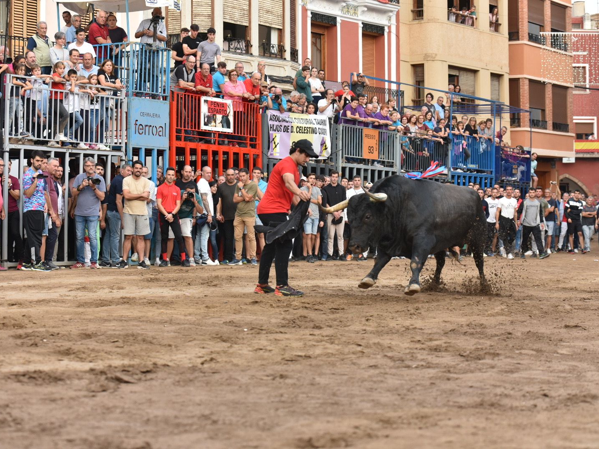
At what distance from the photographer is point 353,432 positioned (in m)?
4.94

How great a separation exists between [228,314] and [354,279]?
594cm

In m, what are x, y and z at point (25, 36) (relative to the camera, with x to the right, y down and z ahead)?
(-6.84, -4.70, 24.02)

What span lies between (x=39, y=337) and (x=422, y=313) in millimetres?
4287

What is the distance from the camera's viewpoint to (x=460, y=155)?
28569 millimetres

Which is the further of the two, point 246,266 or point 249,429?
point 246,266

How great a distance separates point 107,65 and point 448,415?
1403 cm

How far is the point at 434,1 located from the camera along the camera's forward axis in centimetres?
3779

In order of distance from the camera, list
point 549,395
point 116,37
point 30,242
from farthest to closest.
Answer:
1. point 116,37
2. point 30,242
3. point 549,395

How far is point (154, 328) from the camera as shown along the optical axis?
8.69m

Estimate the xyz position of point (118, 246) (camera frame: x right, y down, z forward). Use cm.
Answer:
(-331, 41, 1765)

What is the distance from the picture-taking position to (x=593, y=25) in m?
60.3

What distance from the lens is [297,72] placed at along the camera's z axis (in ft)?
78.3

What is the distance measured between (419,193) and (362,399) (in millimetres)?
7362

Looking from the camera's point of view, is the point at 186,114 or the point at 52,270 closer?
the point at 52,270

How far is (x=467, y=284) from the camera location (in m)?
13.9

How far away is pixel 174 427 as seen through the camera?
16.4 feet

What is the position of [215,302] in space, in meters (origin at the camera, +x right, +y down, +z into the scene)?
(-0.97, 0.90, 11.13)

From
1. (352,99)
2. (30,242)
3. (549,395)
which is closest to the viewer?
(549,395)

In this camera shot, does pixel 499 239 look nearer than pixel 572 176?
Yes

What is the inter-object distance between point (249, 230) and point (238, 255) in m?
0.58

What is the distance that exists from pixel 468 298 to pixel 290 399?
6.96 metres

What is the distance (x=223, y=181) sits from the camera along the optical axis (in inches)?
771
